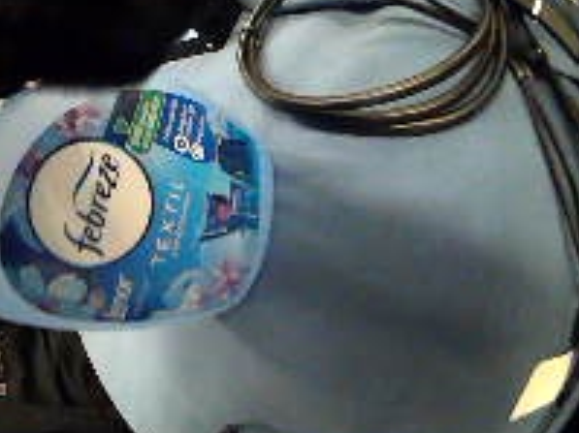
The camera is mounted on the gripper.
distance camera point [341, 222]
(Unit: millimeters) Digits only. 89
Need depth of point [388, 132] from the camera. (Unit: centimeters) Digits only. 8.6
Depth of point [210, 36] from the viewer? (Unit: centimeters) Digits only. 14.3
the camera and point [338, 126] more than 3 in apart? Yes.
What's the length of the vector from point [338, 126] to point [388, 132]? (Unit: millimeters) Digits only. 22
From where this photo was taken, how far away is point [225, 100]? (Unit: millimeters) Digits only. 134
